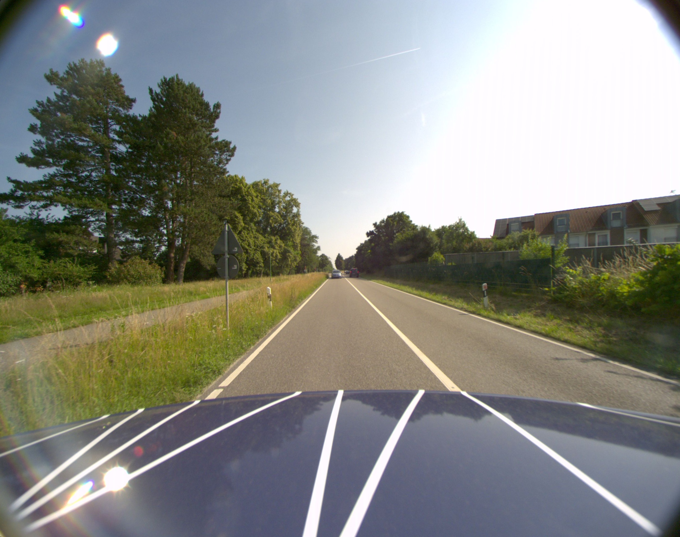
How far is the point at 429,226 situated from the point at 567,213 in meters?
20.4

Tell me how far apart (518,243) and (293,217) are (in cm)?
3783

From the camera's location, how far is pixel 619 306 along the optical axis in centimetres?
586

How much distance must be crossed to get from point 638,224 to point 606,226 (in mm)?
2604

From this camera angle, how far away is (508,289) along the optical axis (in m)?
10.6

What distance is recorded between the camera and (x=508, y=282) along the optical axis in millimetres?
10687

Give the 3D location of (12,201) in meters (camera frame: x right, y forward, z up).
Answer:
(-22.91, 16.64, 4.87)

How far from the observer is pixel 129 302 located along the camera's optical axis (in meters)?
10.2

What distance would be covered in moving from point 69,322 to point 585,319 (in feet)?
50.6

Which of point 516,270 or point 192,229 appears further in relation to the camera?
point 192,229

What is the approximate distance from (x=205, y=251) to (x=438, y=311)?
86.6 ft

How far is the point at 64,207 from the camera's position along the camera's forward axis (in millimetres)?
16981

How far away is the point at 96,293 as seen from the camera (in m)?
11.8

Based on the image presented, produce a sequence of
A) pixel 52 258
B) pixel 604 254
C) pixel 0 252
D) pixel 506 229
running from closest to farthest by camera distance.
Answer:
pixel 0 252
pixel 52 258
pixel 604 254
pixel 506 229

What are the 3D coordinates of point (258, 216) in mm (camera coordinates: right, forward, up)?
(-13888, 40049, 9123)

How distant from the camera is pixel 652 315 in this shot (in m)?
4.68

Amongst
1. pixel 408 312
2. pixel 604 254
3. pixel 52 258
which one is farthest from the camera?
pixel 604 254

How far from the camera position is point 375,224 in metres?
54.1

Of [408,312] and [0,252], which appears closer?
[408,312]

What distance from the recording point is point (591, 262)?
981 inches

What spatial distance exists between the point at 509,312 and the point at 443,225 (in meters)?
36.8

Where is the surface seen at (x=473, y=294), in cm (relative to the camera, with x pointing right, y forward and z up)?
(693, 1248, -121)

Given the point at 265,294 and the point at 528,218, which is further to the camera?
the point at 528,218
